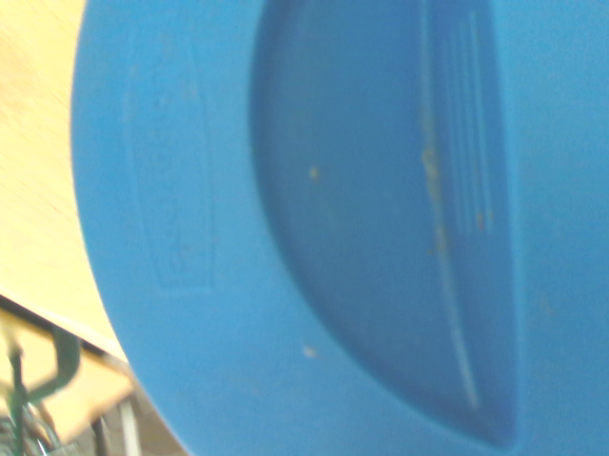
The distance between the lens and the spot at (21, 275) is 41 centimetres.
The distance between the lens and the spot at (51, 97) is 34 centimetres.
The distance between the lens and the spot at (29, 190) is 37 centimetres.
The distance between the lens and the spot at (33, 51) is 32 centimetres.
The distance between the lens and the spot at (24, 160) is 36 centimetres.
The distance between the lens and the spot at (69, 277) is 42 centimetres.
